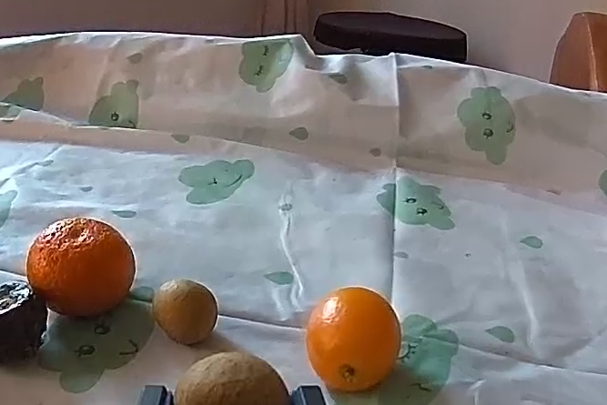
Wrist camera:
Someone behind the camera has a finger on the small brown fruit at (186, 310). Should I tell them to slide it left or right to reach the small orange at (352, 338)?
Right.

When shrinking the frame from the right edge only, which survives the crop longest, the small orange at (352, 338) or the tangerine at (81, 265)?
The tangerine.

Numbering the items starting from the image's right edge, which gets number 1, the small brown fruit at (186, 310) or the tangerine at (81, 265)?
The small brown fruit.

